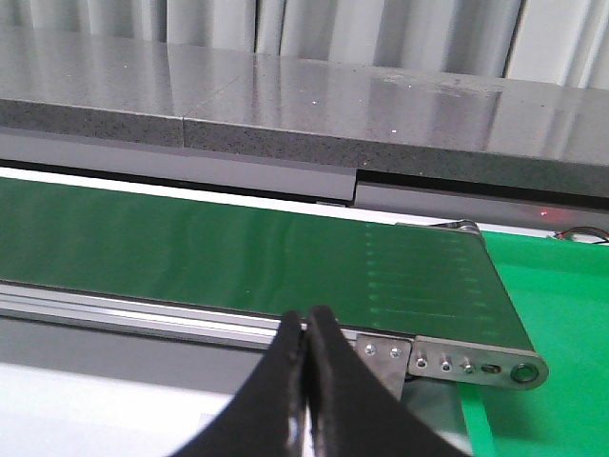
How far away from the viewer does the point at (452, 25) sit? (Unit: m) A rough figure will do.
1.05
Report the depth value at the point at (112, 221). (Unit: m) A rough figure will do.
0.38
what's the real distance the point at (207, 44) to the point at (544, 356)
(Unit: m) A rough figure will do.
1.02
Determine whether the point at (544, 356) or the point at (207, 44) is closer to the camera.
point at (544, 356)
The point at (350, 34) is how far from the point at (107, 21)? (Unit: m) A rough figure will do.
0.58
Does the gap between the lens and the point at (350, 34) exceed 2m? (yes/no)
no
